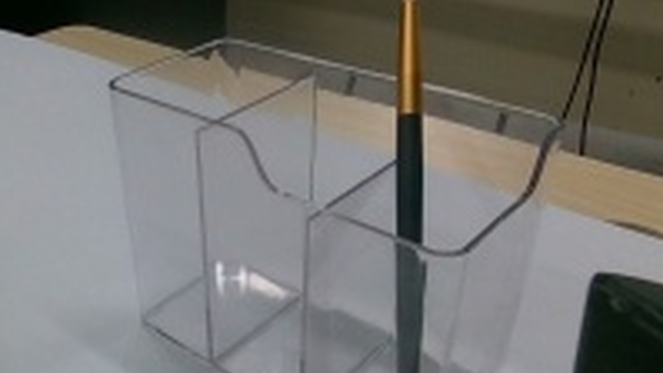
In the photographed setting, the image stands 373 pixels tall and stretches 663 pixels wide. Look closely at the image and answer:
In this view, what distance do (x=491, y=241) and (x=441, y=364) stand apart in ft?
0.117

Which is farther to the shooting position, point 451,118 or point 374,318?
point 451,118

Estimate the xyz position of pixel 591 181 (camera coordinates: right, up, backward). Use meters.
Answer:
(0.140, 0.001, -0.439)

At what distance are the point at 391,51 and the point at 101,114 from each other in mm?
1304

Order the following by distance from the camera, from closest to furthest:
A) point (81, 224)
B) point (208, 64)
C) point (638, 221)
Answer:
point (208, 64), point (81, 224), point (638, 221)

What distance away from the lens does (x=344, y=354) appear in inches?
8.39

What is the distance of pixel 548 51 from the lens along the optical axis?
1520 mm

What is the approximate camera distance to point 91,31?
0.693 m

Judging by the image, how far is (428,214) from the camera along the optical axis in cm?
24.7

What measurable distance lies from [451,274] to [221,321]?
0.306 feet

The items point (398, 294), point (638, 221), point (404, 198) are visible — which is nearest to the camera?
point (398, 294)

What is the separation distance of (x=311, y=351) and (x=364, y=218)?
4.4cm

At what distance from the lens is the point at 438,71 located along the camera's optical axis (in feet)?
5.469

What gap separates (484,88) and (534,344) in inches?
54.31

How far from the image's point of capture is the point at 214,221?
225 millimetres

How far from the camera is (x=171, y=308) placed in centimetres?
26.2

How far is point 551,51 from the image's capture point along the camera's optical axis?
1514mm

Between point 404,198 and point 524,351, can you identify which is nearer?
point 404,198

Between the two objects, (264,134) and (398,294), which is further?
(264,134)

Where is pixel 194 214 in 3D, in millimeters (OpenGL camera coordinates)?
(-44, -9, -231)

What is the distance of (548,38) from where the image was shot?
150.9cm

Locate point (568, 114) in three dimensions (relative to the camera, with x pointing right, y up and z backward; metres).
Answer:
(0.450, 0.134, -1.555)

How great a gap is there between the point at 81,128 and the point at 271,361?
0.264 meters
